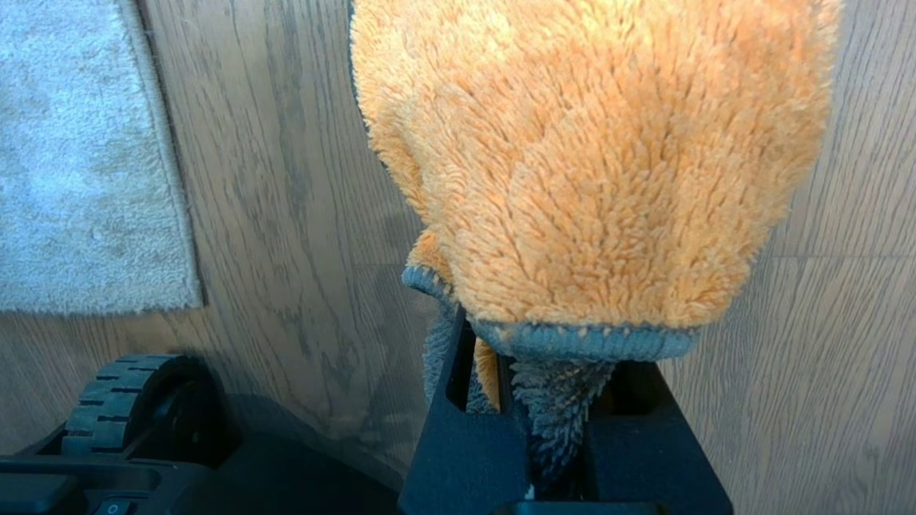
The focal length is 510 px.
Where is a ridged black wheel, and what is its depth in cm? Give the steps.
Location: (135, 382)
Edge pixels: (99, 372), (148, 427)
Apparent size = √((148 - 99)² + (427 - 372)²) = 74 px
Physical size ≈ 6.5 cm
Distance = focal length · physical size / apparent size = 510 · 6.5 / 74 = 44.8 cm
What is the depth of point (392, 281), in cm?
47.9
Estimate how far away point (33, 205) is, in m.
0.449
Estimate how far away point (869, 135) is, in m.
0.421
